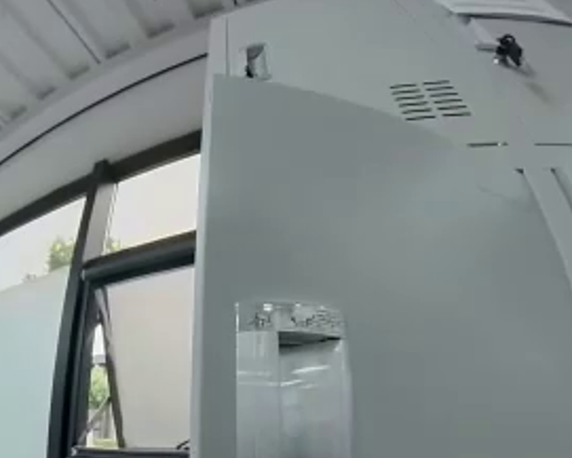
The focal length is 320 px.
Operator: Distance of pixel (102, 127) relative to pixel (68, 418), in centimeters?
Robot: 137.8 centimetres.
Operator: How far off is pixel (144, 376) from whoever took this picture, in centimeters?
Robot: 108.1 centimetres.
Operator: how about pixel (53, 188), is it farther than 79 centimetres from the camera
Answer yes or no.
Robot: Yes.
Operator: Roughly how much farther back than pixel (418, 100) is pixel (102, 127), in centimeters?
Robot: 117.0 centimetres.
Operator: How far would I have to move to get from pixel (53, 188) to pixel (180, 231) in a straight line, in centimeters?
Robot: 100.4 centimetres.
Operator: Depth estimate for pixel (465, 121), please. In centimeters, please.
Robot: 30.6 centimetres.
